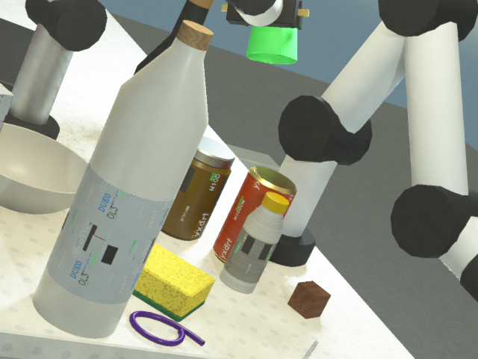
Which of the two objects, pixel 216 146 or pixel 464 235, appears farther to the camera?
pixel 216 146

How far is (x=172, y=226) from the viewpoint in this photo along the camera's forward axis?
4.136ft

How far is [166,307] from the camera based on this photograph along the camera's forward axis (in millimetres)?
1072

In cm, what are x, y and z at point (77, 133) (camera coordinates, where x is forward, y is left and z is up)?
(146.7, 23.6, 6.7)

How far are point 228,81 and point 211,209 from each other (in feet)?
14.492

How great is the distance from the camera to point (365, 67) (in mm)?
1257

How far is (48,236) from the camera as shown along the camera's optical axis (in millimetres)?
1126

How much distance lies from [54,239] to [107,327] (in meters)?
0.186

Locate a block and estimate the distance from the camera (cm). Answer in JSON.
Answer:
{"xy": [309, 299], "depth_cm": 121.7}

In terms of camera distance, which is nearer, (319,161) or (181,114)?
(181,114)

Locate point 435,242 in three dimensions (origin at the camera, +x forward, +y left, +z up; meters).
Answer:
(1.158, -0.225, -0.073)

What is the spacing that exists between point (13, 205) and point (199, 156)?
9.47 inches

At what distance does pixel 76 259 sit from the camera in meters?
0.938

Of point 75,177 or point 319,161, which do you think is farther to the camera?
point 319,161

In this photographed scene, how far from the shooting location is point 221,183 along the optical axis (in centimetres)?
125.6

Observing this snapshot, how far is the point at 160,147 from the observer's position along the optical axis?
899mm

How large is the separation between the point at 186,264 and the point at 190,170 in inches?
6.04

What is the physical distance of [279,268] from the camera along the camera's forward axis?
1.331 metres
